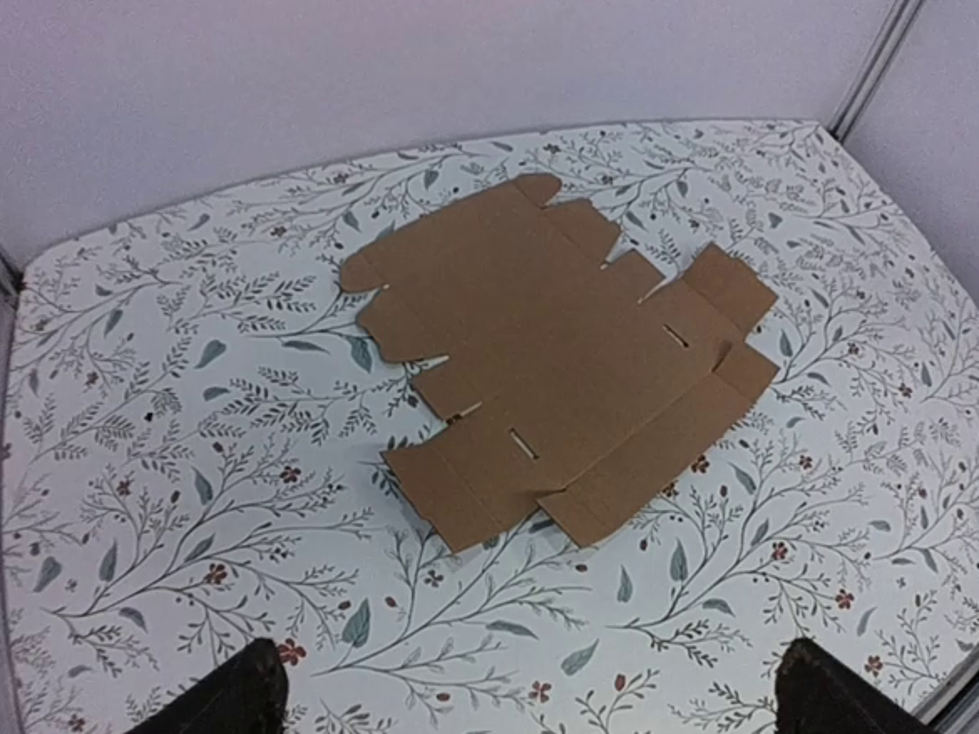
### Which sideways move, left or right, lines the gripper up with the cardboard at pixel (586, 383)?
Right.

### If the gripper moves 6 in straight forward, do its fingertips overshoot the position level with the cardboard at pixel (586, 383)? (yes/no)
No.

